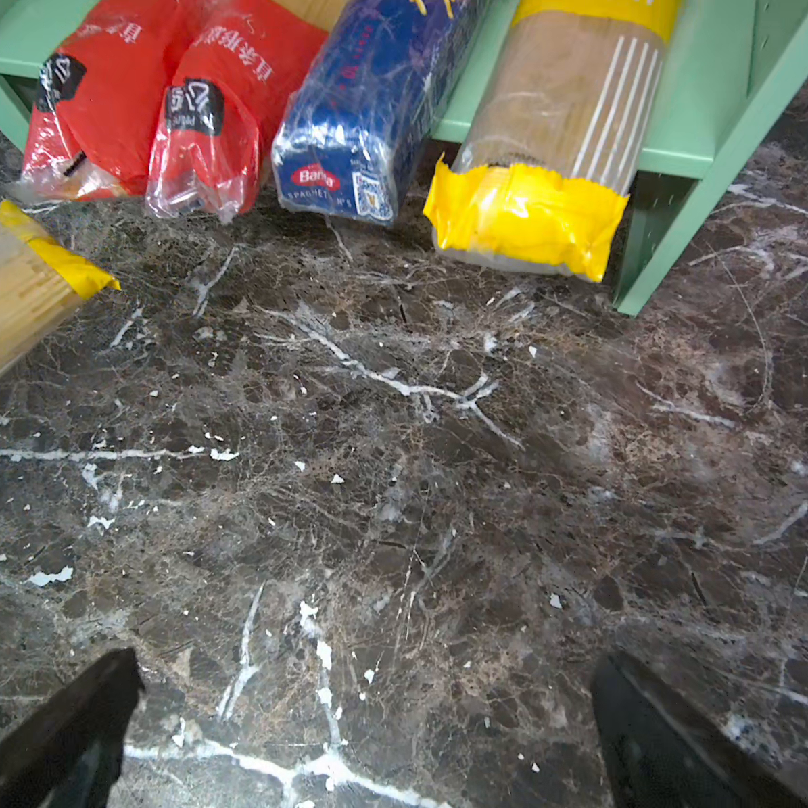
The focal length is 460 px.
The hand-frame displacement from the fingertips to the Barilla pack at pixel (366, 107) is 0.4 cm to the right, 10.9 cm up and 16.3 cm forward.
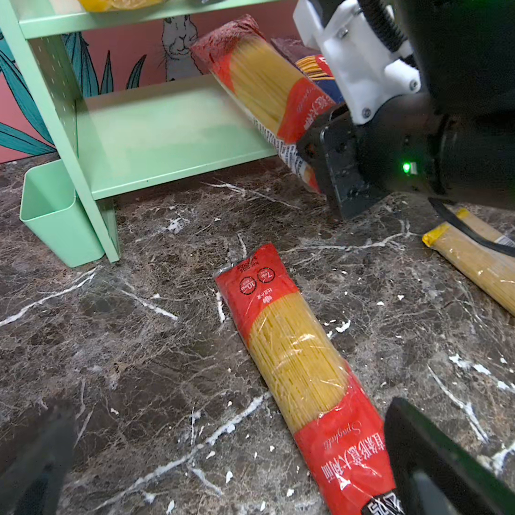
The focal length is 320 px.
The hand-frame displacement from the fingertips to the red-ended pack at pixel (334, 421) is 9.7 cm to the right, 17.5 cm down and 11.8 cm forward.
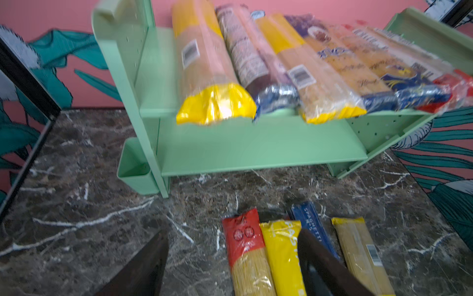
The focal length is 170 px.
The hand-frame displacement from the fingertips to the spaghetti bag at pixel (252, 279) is 4.1 cm to the right, 26.8 cm down and 11.1 cm forward.
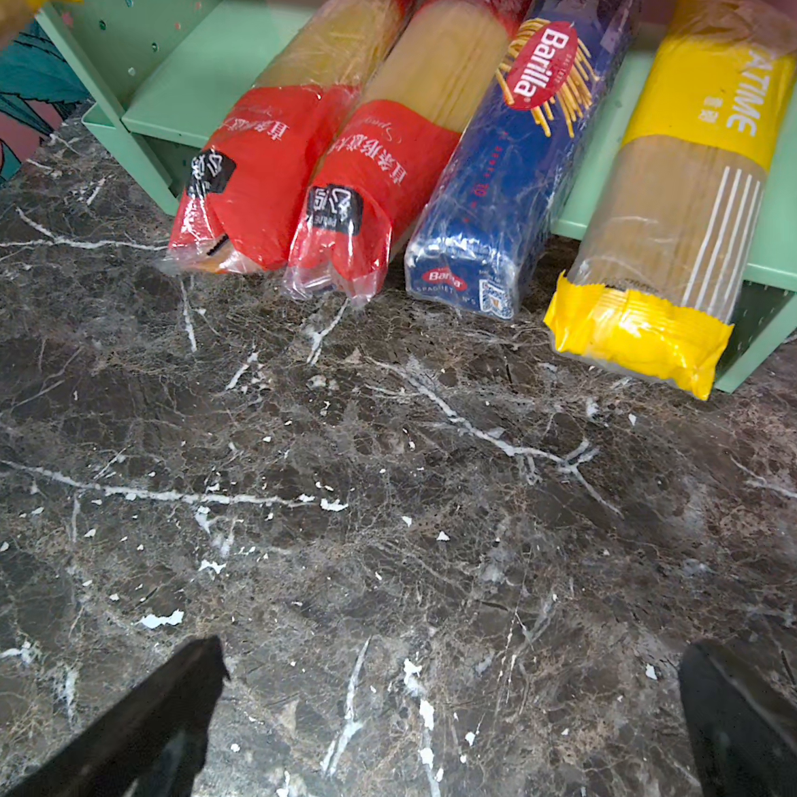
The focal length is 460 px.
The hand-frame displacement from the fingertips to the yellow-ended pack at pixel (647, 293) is 8.9 cm to the right, 3.7 cm up and 13.6 cm forward.
